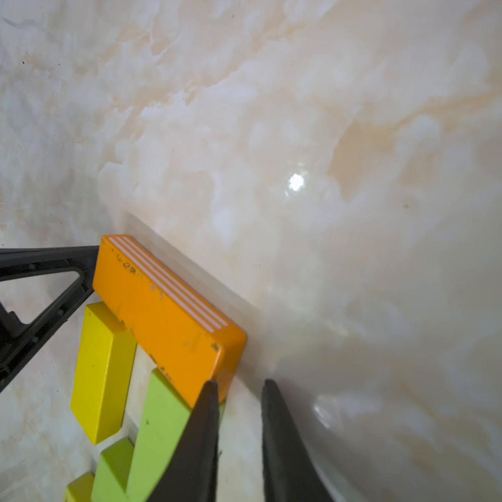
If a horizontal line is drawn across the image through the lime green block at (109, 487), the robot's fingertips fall above it.
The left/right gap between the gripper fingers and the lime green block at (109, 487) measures 0.06 m left.
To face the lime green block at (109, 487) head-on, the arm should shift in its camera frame down.
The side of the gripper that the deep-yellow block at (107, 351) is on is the left.
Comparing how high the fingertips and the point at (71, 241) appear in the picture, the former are lower.
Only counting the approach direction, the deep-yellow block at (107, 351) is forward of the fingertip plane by 0.03 m.
